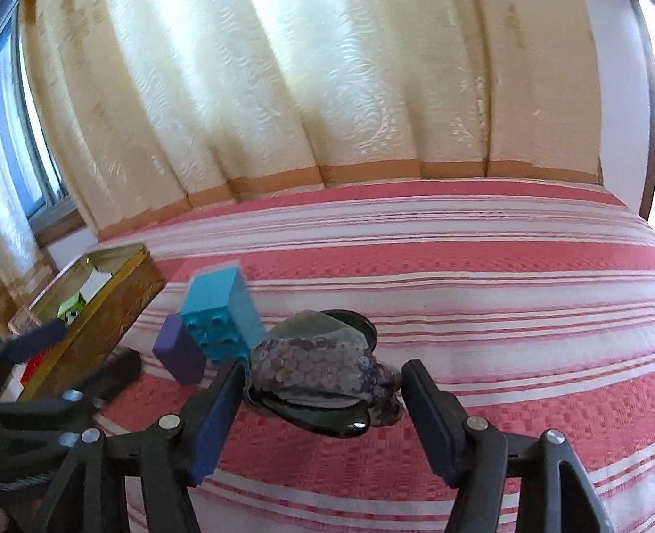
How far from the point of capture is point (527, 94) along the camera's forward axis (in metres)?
0.292

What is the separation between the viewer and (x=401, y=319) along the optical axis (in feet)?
0.645

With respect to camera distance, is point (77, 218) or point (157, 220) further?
point (77, 218)

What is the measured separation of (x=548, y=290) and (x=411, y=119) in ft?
0.987

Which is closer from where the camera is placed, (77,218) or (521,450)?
(521,450)

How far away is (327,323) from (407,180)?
0.365m

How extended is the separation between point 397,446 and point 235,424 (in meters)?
0.094

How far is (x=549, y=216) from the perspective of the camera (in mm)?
277

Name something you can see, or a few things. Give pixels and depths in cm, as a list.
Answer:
- teal block (219, 313): 14.6 cm
- striped bedcover (507, 294): 19.3 cm
- gold tin (101, 297): 21.4 cm

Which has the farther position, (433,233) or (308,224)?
(308,224)

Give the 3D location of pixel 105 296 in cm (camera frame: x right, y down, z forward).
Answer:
(-21.5, 2.5, 21.9)

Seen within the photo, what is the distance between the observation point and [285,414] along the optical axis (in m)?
0.089

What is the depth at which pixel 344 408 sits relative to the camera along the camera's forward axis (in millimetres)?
87

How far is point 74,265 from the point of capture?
320 millimetres

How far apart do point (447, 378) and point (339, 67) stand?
0.382 m

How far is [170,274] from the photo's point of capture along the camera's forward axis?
1.051ft

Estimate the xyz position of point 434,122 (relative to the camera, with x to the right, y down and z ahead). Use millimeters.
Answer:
(154, -211, 363)

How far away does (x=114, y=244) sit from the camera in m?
0.497
